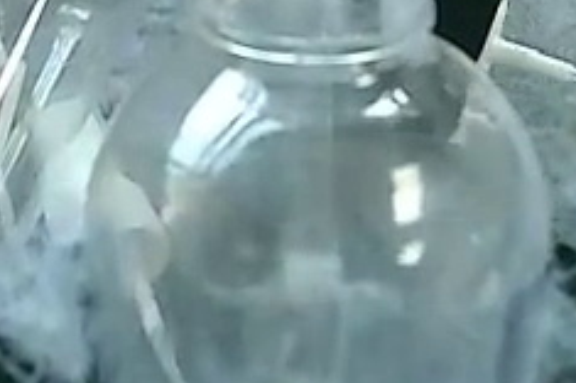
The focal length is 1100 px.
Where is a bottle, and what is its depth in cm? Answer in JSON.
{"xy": [317, 337], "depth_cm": 11.4}
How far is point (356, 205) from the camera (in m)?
0.11
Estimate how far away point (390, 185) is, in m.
0.11
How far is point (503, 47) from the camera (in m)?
0.27
